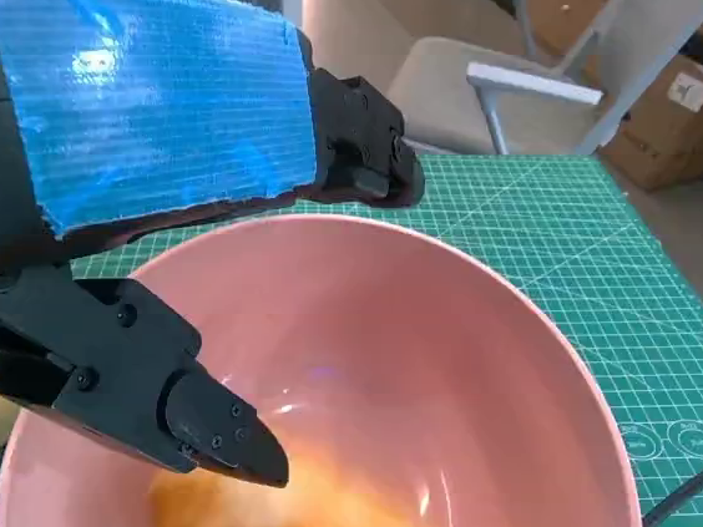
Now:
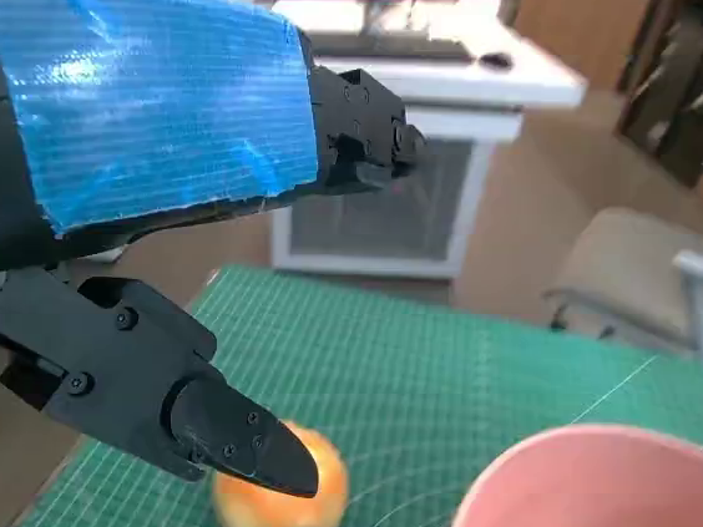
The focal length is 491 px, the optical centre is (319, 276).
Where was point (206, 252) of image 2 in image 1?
hidden
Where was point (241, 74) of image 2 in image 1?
moved
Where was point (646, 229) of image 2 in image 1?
[457, 52]
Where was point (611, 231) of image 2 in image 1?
[425, 58]
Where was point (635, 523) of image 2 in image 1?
[333, 311]
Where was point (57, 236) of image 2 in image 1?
on the gripper
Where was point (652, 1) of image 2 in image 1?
out of view
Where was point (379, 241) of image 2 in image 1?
hidden
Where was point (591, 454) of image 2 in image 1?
[264, 249]
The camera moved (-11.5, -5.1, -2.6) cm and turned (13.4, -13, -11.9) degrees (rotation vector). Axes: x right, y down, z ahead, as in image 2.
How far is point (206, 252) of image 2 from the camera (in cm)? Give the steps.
In image 1: hidden, so can't triangulate
Depth ≈ 167.2 cm
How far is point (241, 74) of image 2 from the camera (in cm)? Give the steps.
In image 1: it moved, so can't triangulate
Depth ≈ 7.4 cm
